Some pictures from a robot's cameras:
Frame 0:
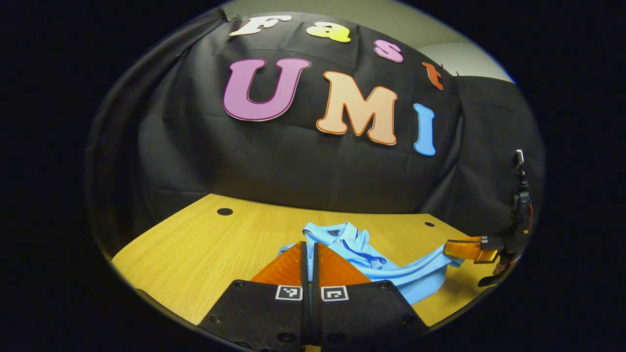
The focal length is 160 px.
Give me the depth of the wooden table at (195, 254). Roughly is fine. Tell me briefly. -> Close to 21 centimetres.
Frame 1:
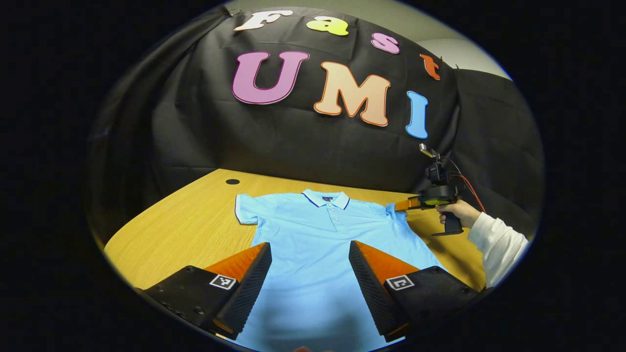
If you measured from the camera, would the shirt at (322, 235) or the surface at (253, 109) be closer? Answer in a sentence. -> The shirt at (322, 235) sits closer.
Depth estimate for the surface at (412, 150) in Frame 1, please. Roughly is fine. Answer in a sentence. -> It's roughly 63 centimetres from the lens.
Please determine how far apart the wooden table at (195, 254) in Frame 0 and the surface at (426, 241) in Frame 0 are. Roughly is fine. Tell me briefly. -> Just about 63 centimetres.
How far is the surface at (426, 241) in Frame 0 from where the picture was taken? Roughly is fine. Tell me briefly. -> Somewhere near 37 centimetres.
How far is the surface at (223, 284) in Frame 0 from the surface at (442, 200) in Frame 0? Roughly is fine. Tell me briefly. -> approx 87 centimetres
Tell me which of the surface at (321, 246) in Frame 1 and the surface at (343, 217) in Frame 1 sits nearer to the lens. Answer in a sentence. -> The surface at (321, 246) in Frame 1 is closer.
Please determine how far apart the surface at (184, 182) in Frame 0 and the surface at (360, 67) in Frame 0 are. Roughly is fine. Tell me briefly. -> Roughly 86 centimetres.
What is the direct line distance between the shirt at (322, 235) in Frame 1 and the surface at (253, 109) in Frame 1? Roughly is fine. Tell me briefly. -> Around 55 centimetres, point to point.
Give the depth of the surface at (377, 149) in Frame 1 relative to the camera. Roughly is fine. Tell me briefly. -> About 63 centimetres from the camera.
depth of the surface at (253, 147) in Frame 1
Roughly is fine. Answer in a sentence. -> The depth is 58 centimetres.
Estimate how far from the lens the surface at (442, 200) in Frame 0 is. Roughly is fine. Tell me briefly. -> 56 centimetres from the camera.
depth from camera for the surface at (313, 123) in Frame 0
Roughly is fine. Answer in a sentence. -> That's 49 centimetres.
